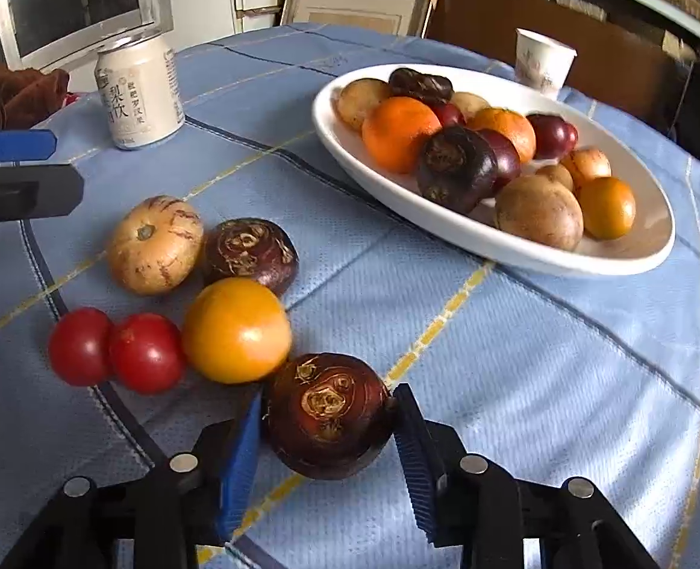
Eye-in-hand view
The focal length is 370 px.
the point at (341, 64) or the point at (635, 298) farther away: The point at (341, 64)
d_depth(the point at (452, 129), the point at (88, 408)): 5.4 centimetres
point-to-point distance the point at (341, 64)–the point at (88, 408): 43.3 centimetres
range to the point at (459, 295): 16.3 centimetres
